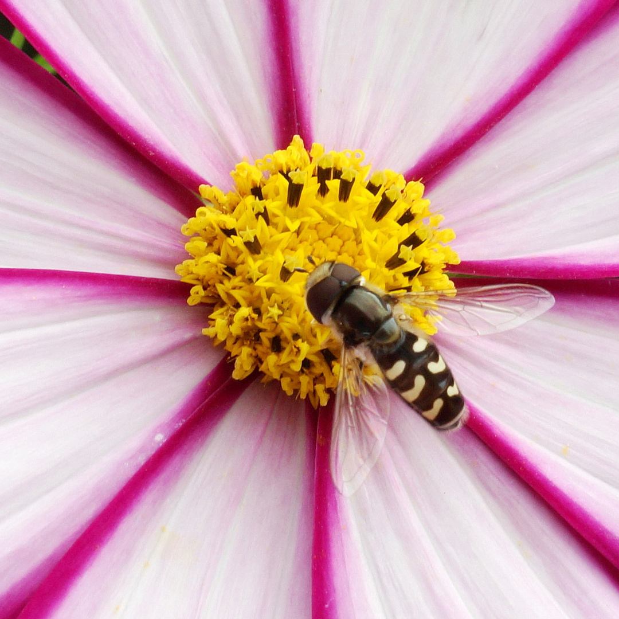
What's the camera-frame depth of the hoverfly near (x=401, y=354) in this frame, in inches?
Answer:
2.5 in
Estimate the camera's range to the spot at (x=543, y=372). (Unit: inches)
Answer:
2.7 in
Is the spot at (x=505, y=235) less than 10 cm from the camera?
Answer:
yes
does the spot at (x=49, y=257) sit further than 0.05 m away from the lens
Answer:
yes
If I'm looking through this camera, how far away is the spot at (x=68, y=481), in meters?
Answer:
0.060 m
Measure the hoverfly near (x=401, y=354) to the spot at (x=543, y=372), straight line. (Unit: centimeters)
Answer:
1.0 cm
